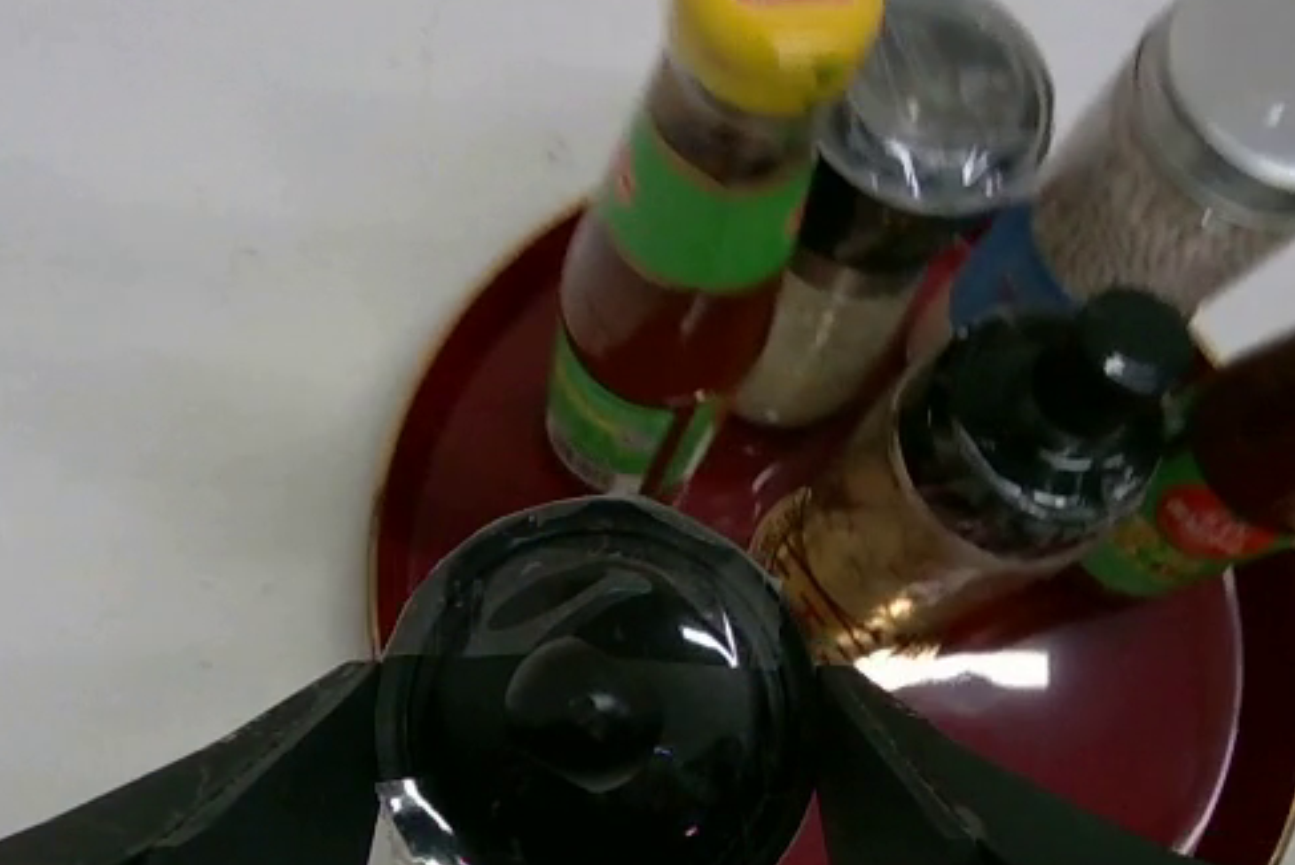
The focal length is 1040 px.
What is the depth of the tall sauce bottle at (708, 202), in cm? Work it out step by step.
True size: about 3.7 cm
Endpoints: (612, 168), (792, 233)
Size in the image = sqrt((792 - 612)^2 + (233 - 168)^2) = 191 px
Depth = focal length * true size / size in the image = 1040 * 3.7 / 191 = 20.1 cm
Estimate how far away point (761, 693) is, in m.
0.135
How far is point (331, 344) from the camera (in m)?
0.338
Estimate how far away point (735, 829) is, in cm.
13.2
